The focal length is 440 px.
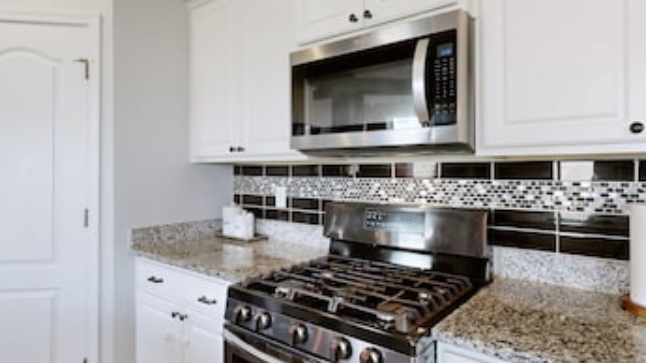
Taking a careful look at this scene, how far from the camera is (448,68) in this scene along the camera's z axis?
1394 millimetres

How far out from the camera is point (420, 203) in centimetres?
190

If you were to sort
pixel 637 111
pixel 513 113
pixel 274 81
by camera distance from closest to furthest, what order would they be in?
pixel 637 111 < pixel 513 113 < pixel 274 81

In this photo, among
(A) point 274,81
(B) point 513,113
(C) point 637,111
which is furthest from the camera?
(A) point 274,81

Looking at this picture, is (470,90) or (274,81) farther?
(274,81)

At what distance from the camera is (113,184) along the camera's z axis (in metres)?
2.34

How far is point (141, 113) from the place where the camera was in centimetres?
245

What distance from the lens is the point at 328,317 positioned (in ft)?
4.36

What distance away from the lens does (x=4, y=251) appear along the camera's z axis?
227 centimetres

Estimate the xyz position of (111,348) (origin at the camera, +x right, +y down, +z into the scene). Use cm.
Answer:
(-107, 86, 236)

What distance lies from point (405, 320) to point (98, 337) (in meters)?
1.82

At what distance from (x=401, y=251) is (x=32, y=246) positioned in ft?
5.98

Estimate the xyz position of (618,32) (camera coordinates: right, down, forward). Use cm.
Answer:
(81, -41, 114)

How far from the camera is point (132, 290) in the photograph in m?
2.43

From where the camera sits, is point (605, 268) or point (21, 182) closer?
point (605, 268)

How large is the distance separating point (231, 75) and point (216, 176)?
0.74 meters

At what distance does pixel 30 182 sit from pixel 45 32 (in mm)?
749

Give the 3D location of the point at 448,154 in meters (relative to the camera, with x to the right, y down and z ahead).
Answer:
(0.47, -0.10, 1.60)

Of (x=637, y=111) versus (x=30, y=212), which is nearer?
(x=637, y=111)

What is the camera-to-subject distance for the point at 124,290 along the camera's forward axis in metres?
2.40

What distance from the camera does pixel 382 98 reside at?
1586mm

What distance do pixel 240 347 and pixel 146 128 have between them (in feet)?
4.64

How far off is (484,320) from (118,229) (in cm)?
190
